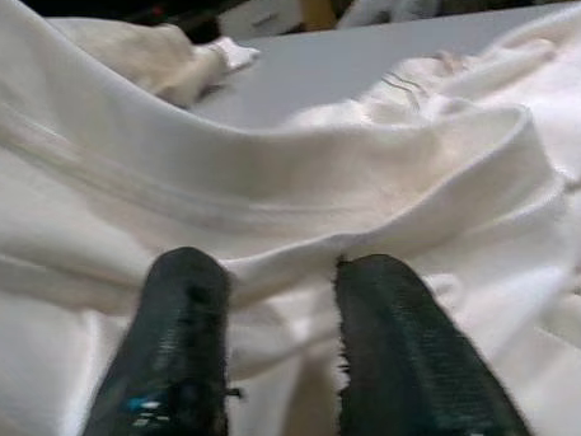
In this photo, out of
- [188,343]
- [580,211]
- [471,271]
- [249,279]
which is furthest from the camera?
[580,211]

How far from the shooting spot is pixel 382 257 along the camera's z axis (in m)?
0.096

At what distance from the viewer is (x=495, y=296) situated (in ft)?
0.456

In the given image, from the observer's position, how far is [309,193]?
0.131 meters

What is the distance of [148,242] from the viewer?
0.116 meters

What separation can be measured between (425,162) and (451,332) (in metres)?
0.076

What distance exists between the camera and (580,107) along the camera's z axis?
211 millimetres

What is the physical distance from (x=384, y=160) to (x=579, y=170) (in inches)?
3.79

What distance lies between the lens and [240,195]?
12.4 cm

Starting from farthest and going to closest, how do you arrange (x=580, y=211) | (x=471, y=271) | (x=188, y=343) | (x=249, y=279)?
(x=580, y=211) > (x=471, y=271) > (x=249, y=279) > (x=188, y=343)

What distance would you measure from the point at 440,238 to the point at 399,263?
46 mm

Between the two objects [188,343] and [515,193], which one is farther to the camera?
[515,193]

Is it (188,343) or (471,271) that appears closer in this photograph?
(188,343)

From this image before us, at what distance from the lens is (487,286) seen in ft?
0.458

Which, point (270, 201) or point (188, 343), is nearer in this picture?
point (188, 343)

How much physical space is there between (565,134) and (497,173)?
8.7 centimetres

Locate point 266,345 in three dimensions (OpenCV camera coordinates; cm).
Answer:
(-0.6, 2.8, 11.3)

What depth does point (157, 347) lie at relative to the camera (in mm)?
64

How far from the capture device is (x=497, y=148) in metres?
0.134

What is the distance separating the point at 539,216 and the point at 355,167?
0.055 meters

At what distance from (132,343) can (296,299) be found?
0.056 metres

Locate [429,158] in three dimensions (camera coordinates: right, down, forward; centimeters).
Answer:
(3.6, -1.6, 14.0)

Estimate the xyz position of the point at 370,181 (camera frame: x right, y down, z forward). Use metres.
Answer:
(0.020, -0.009, 0.135)
